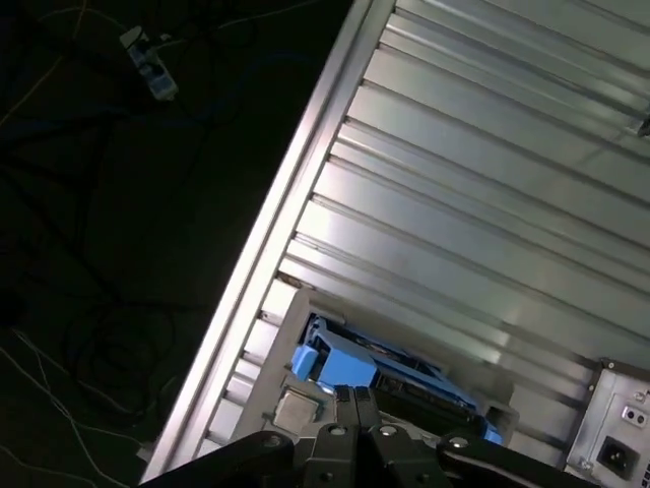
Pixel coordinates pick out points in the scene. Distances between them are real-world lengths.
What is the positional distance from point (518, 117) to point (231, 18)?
1140 millimetres

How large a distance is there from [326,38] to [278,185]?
1055mm

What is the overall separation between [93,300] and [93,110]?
572 mm

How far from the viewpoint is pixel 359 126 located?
38.1cm

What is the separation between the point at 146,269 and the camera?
1195mm

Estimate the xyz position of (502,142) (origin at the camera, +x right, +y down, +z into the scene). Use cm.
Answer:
(16.9, -10.1, 38.1)

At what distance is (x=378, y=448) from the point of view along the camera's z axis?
10.2 cm

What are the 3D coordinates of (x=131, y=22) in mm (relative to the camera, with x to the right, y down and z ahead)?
(-590, -690, 1211)

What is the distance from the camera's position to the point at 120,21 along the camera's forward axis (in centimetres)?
121.0

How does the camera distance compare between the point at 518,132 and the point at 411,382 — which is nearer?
the point at 411,382

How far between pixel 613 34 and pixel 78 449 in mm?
1523

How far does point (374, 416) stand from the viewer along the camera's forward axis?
129mm

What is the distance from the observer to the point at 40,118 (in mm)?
1195

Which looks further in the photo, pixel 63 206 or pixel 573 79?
pixel 63 206

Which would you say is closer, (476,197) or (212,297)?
(476,197)

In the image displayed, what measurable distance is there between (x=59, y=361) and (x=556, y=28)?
4.626 ft

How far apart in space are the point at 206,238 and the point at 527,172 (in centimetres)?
98.9

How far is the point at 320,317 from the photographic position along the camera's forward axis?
1.043ft

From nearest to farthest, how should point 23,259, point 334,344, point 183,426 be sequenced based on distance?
1. point 334,344
2. point 183,426
3. point 23,259

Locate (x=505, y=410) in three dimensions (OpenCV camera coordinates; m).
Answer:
(0.147, 0.131, 0.325)

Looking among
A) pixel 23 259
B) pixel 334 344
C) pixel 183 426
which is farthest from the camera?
pixel 23 259

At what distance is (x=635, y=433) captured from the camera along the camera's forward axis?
32.1cm

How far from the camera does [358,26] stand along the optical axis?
0.382 meters
